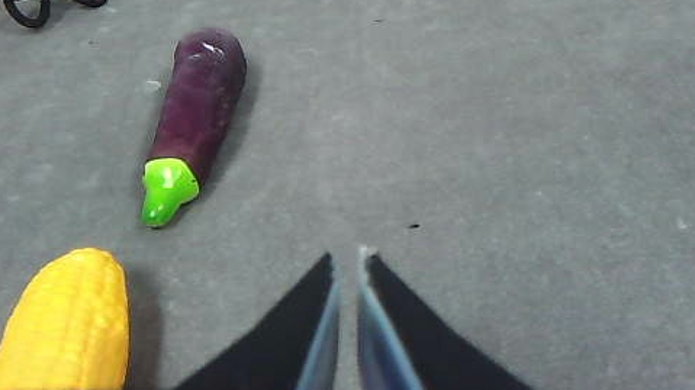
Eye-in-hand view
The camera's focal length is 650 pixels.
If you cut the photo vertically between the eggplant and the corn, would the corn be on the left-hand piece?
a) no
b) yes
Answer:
b)
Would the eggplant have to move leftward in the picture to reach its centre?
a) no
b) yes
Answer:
a)
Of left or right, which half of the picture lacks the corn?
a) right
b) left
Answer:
a)
